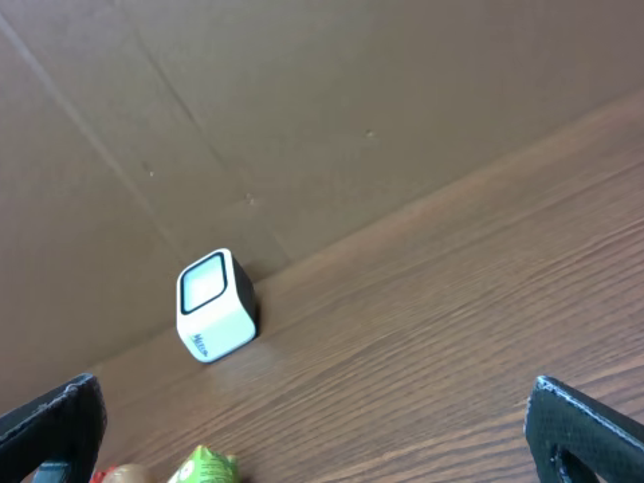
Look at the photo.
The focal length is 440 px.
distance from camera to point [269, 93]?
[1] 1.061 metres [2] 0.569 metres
2

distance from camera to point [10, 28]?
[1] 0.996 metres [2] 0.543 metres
2

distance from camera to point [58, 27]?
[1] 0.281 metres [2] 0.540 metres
2

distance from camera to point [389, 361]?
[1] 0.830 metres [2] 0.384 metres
2

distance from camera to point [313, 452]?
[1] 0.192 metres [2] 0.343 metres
2

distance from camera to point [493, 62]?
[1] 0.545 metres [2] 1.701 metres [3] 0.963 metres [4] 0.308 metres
1

